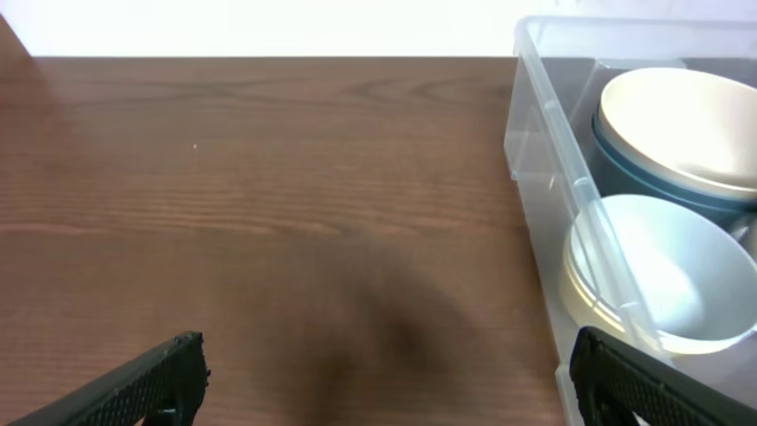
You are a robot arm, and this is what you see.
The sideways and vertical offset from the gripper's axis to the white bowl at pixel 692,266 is 0.245 m right and 0.095 m down.
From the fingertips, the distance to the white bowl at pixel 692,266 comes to 0.317 m.
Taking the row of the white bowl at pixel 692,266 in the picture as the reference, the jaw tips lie below it.
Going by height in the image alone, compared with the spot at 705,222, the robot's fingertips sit lower.
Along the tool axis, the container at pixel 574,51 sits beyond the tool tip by 0.356 m.
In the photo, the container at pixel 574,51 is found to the right of the gripper.
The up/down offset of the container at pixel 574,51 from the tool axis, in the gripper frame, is 0.050 m up.
